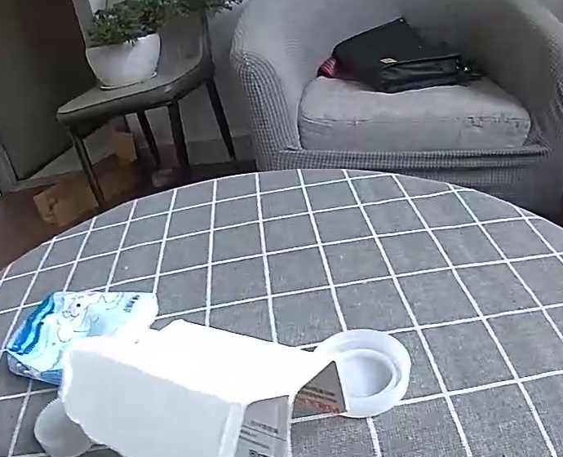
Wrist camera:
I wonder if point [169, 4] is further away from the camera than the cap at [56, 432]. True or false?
true

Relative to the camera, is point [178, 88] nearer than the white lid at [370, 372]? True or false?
false

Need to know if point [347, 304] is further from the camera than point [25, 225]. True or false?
false

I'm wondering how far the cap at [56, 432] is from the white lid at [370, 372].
Somewhere around 5.6 inches.

